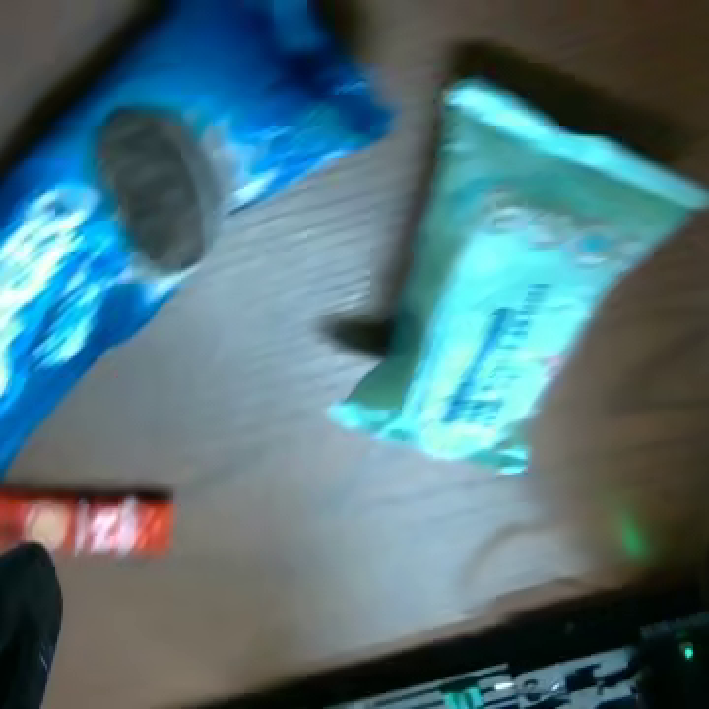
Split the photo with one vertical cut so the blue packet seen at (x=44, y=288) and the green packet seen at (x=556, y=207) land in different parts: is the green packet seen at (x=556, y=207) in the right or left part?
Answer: right
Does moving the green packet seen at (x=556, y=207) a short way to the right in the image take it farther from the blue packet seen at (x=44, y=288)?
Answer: yes
